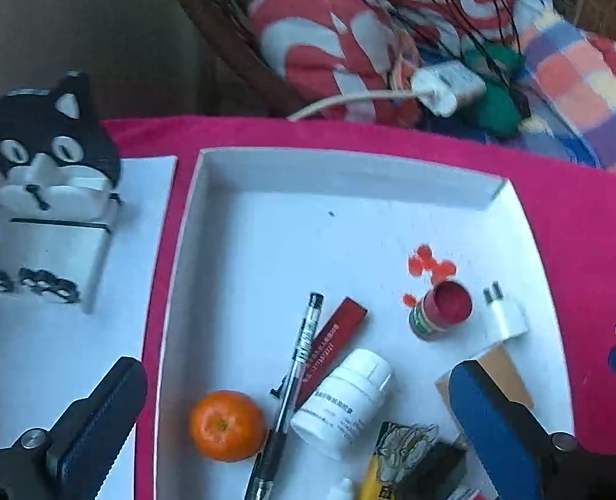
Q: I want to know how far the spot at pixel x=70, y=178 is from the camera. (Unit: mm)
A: Looks like 219 mm.
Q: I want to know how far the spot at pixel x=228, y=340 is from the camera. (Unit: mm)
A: Looks like 221 mm.
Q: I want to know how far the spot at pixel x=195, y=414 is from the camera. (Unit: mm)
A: Looks like 172 mm.
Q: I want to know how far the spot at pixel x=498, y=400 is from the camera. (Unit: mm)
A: Looks like 82 mm.
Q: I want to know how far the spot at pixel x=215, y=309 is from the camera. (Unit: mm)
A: Looks like 230 mm.
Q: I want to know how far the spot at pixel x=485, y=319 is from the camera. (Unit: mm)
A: Looks like 251 mm.
